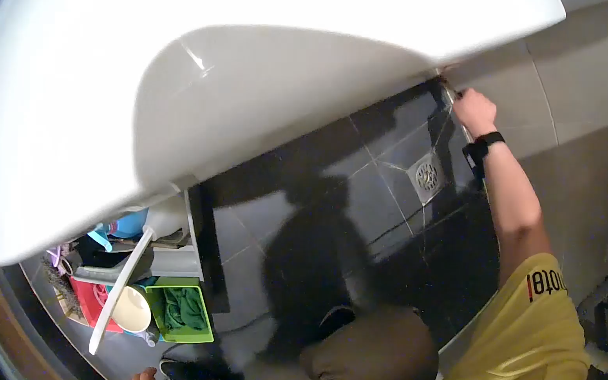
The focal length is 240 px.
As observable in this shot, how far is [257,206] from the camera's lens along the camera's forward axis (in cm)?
46.3

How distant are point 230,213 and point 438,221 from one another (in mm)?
500

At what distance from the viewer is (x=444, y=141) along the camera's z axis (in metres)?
0.53

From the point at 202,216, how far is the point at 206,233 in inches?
1.36

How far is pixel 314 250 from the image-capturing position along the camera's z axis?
19.36 inches

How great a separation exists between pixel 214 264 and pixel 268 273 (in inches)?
4.46

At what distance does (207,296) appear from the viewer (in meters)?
0.46

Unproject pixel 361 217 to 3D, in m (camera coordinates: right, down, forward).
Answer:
(0.124, 0.059, 0.507)

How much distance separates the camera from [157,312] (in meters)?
0.31

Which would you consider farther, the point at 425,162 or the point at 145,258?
the point at 425,162

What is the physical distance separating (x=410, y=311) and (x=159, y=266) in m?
0.63

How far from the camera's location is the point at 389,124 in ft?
1.62

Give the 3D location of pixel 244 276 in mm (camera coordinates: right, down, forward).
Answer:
(-126, 179, 467)

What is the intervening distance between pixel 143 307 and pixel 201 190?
10.09 inches

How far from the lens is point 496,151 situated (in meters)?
0.28

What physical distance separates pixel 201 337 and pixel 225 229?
0.705 feet

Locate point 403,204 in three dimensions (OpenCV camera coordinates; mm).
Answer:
(228, 34, 522)

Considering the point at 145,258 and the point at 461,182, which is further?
the point at 461,182

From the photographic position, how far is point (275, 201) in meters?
0.47

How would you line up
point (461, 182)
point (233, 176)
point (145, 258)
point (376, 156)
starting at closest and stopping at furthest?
point (145, 258) → point (233, 176) → point (376, 156) → point (461, 182)

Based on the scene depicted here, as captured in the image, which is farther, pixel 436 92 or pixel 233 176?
pixel 436 92

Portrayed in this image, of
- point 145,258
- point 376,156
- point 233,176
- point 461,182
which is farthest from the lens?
point 461,182

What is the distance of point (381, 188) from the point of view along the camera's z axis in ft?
1.67
